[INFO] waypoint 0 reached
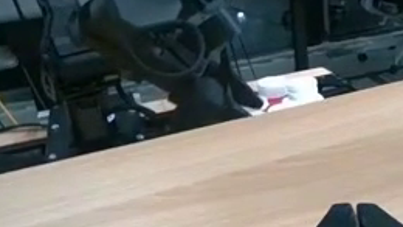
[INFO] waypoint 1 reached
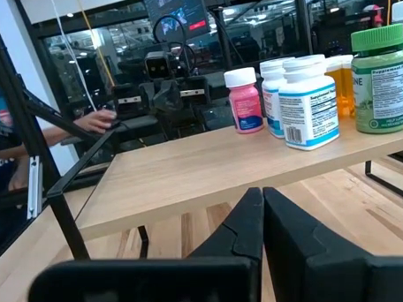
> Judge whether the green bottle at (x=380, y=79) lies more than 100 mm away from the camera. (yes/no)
yes
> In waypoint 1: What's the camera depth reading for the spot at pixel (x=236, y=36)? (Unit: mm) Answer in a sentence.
Looking through the camera, the spot at pixel (x=236, y=36) is about 3479 mm away.
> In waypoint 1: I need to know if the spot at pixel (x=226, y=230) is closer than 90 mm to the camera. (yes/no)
yes
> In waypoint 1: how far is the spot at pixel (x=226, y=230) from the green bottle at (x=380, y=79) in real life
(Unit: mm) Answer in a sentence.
The actual distance between the green bottle at (x=380, y=79) and the spot at pixel (x=226, y=230) is close to 245 mm.
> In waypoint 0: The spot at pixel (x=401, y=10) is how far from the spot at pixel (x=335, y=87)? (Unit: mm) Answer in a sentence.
The segment joining the spot at pixel (x=335, y=87) and the spot at pixel (x=401, y=10) has a length of 2045 mm.
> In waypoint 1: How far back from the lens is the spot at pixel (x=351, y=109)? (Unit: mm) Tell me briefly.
The depth of the spot at pixel (x=351, y=109) is 317 mm.
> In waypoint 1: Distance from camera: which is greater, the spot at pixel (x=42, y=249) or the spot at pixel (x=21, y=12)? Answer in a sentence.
Between the spot at pixel (x=21, y=12) and the spot at pixel (x=42, y=249), the one that lies farther from the camera is the spot at pixel (x=21, y=12).
